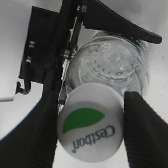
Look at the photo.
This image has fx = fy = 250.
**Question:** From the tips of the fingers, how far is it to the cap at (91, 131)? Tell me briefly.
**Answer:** Approximately 2.1 centimeters.

